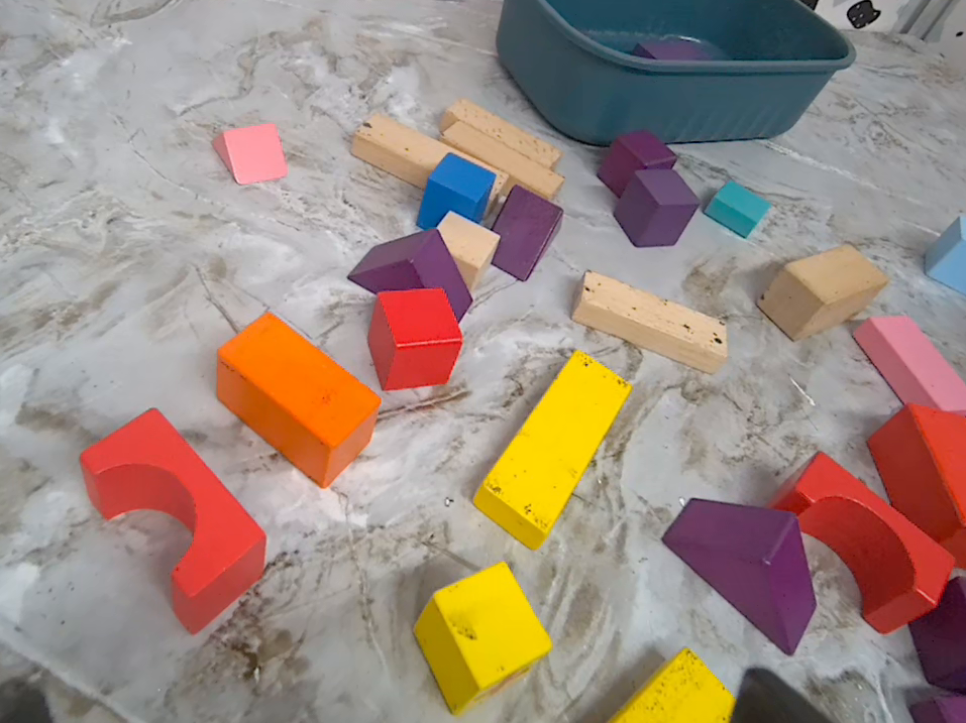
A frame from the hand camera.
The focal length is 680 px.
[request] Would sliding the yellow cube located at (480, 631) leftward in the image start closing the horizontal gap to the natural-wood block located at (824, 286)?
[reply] no
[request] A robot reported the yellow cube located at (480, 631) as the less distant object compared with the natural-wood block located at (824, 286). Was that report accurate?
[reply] yes
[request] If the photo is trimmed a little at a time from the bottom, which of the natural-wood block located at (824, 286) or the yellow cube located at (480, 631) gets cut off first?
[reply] the yellow cube
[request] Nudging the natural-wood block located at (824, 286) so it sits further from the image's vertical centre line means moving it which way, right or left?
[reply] right
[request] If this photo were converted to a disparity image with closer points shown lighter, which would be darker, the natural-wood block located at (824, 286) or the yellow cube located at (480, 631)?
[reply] the natural-wood block
